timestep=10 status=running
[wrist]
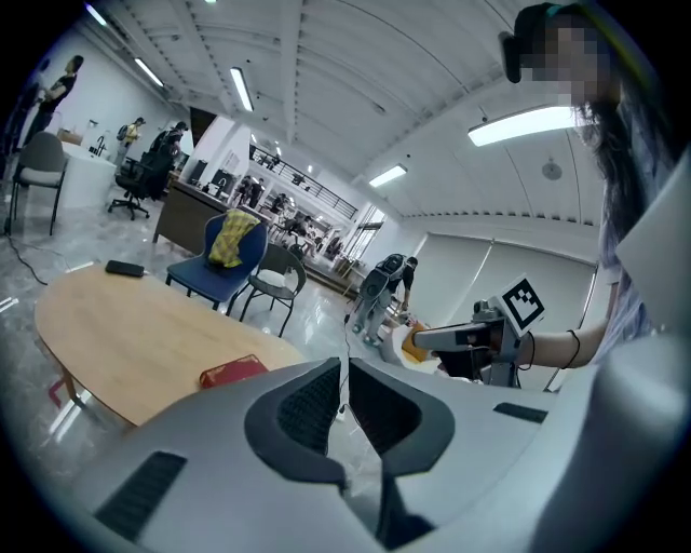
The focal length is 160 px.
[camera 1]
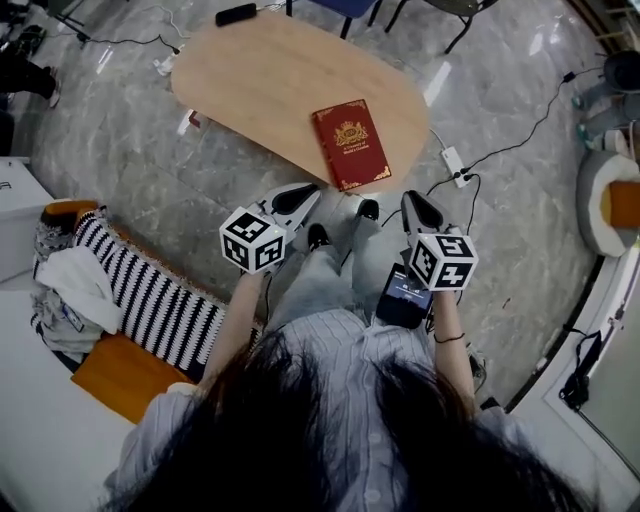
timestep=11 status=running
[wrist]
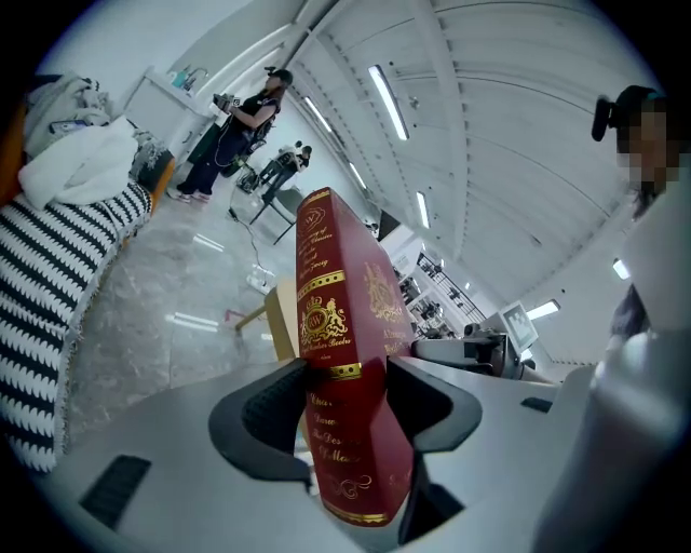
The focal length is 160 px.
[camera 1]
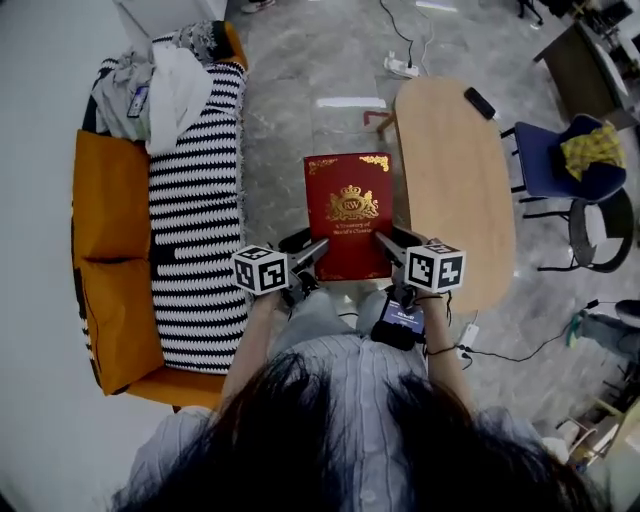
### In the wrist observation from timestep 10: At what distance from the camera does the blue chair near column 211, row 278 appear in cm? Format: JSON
{"estimate_cm": 78}

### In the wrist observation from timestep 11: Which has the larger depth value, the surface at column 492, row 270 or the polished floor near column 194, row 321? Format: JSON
{"estimate": "surface at column 492, row 270"}

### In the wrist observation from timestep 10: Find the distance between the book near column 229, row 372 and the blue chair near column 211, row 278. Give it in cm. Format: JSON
{"estimate_cm": 69}

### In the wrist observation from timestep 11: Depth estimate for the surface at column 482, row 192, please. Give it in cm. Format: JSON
{"estimate_cm": 186}

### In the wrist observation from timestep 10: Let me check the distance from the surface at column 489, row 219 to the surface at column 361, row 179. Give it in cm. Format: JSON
{"estimate_cm": 280}

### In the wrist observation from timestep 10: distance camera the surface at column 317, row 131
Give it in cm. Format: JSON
{"estimate_cm": 253}

